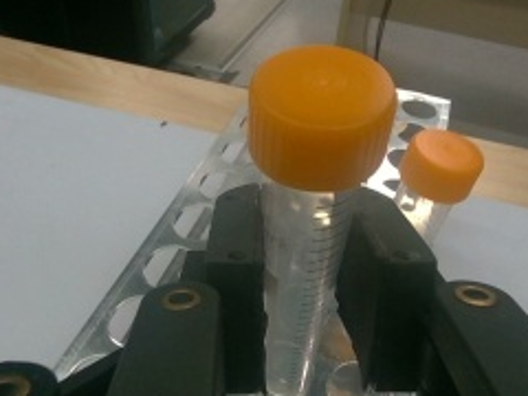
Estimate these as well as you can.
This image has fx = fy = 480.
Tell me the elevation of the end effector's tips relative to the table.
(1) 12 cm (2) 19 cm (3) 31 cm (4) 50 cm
(1)
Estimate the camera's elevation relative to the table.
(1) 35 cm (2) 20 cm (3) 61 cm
(2)
